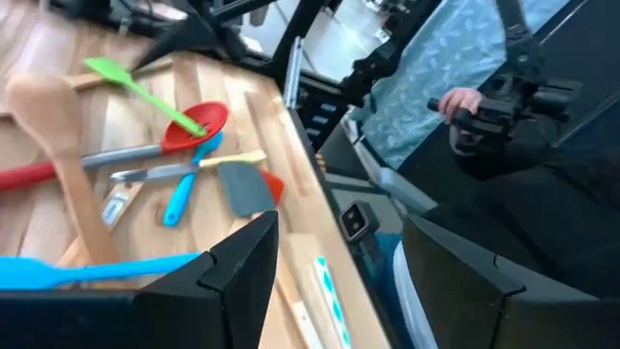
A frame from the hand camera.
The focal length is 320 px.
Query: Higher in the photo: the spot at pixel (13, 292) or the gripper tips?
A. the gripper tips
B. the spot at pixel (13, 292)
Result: A
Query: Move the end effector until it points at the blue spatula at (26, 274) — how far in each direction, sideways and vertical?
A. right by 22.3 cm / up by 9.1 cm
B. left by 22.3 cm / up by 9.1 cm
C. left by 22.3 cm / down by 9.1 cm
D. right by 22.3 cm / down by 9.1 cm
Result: C
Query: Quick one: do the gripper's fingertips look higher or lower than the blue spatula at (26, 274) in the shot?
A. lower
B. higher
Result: B
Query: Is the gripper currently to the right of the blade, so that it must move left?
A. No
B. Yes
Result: B
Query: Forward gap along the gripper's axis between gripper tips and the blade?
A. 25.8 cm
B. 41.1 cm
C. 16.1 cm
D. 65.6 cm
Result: A
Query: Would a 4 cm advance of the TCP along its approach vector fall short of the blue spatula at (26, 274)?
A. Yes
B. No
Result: A
